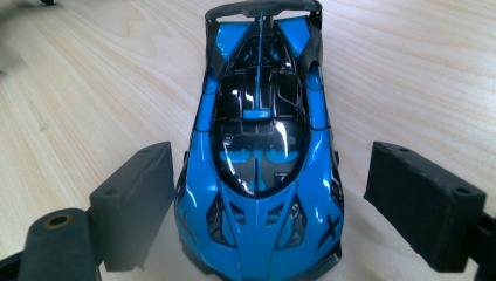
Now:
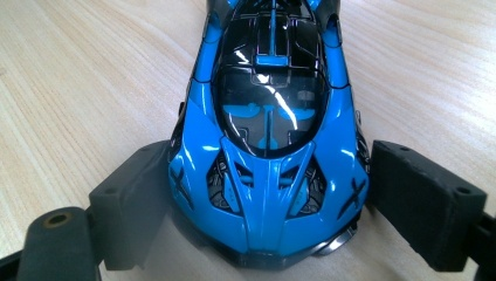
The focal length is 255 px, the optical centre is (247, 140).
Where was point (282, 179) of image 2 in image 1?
[270, 216]
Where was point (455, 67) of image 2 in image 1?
[440, 93]
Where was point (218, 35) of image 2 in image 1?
[215, 88]
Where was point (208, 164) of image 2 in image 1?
[208, 204]
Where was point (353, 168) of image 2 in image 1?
[329, 205]
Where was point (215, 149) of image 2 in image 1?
[214, 191]
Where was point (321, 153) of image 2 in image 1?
[302, 192]
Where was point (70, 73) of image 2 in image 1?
[96, 123]
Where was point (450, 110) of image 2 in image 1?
[435, 137]
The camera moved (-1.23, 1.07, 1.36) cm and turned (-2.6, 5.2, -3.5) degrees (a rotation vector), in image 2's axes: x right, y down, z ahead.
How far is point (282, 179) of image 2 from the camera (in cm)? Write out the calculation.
Match in image 1: (270, 216)
Lens distortion: small
Without the rotation = (270, 216) rotated by (2.6, -5.2, 3.5) degrees = (242, 204)
Shift in x = 242 - 282 = -40 px
Pixels from centre = 242 - 247 = -5 px
Depth = (focal length * move right - pixels from centre * move ahead) / shift = (255 * (-1.23) - (-5) * 1.36) / (-40) = (-313.65 - (-6.8)) / (-40) = -306.85 / (-40) = 7.7 cm
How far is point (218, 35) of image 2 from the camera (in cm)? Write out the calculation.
Match in image 1: (215, 88)
Lens distortion: small
Without the rotation = (215, 88) rotated by (2.6, -5.2, 3.5) degrees = (194, 72)
Shift in y = 72 - 35 = 37 px
Pixels from centre = 72 - 140 = -68 px
Depth = (focal length * move down - pixels from centre * move ahead) / shift = (255 * 1.07 - (-68) * 1.36) / 37 = (272.85 - (-92.48)) / 37 = 365.33 / 37 = 9.9 cm
